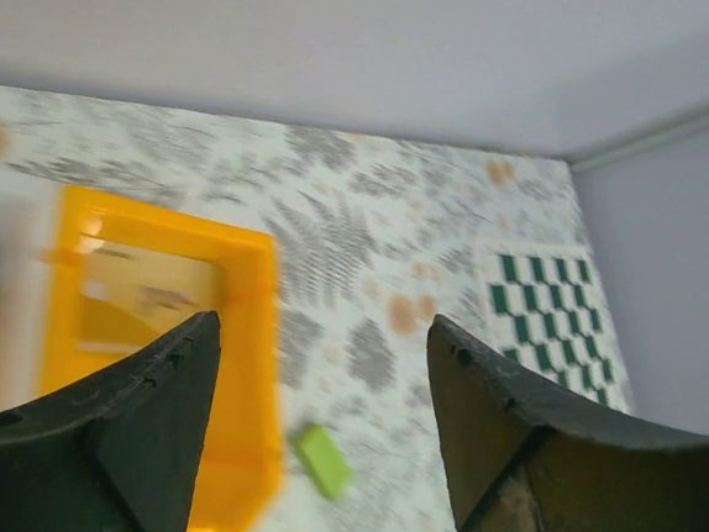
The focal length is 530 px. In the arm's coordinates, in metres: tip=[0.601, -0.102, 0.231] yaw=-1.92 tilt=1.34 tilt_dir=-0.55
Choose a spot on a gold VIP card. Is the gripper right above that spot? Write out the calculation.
Gold VIP card: at (148, 288)
Spot straight below the gripper: (77, 397)
Offset right in the picture: about 0.014 m
Offset up in the picture: about 0.055 m
Picture right, in the arm's axes = (cos(yaw), sin(yaw)) = (cos(-1.92), sin(-1.92)) = (-0.342, -0.940)
Picture up, in the arm's axes = (-sin(yaw), cos(yaw)) = (0.940, -0.342)
Move = offset right * picture right + offset up * picture up = 0.014 * (-0.342, -0.940) + 0.055 * (0.940, -0.342) = (0.047, -0.032) m
New position = tip + move = (0.601, -0.102) + (0.047, -0.032) = (0.648, -0.134) m
Length of the move = sqrt(0.047^2 + (-0.032)^2) = 0.057 m
Lined up (within 0.02 m)? 0.057 >= 0.02, so no
